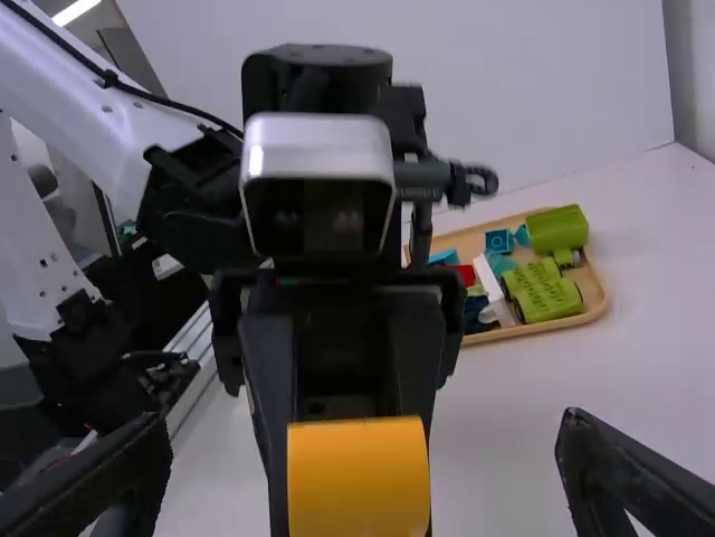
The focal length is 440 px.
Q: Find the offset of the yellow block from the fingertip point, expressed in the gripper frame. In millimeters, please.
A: left 1 millimeter / down 8 millimeters / back 4 millimeters
